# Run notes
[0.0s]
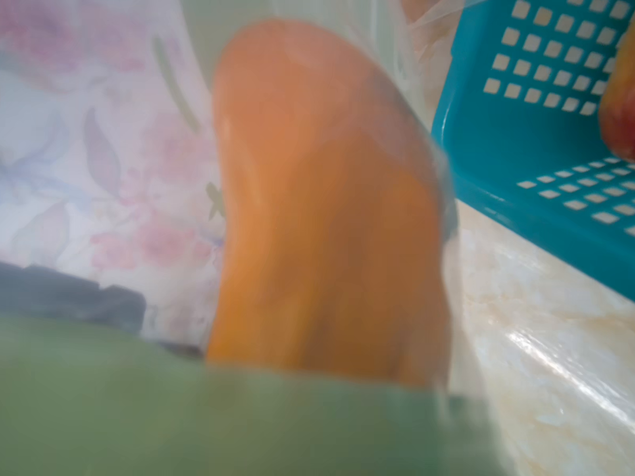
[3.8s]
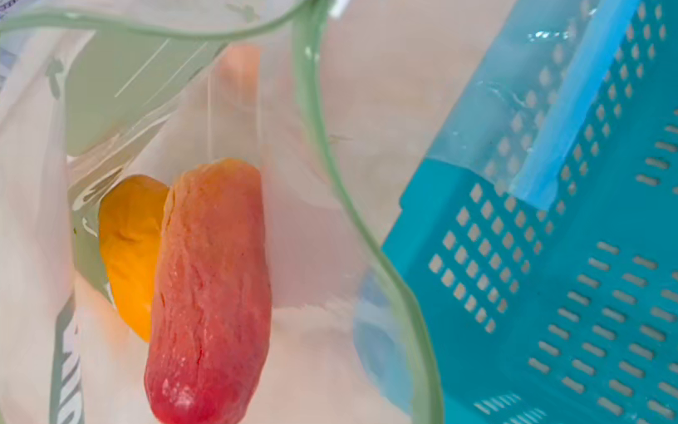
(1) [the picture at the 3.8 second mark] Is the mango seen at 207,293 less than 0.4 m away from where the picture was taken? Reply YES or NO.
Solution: YES
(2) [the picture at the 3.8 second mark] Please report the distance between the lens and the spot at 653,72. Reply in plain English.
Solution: The spot at 653,72 lies at roughly 0.324 m from the camera.
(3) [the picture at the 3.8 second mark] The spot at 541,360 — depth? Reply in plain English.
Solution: By my estimate, the spot at 541,360 is 0.291 m from the camera.
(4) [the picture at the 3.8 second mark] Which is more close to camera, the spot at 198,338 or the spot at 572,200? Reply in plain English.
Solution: Of the spot at 198,338 and the spot at 572,200, the shallower in depth is the spot at 198,338.
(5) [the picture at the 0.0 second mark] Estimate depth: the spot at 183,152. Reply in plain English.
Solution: Along the camera's viewing axis, the spot at 183,152 is 0.593 m out.
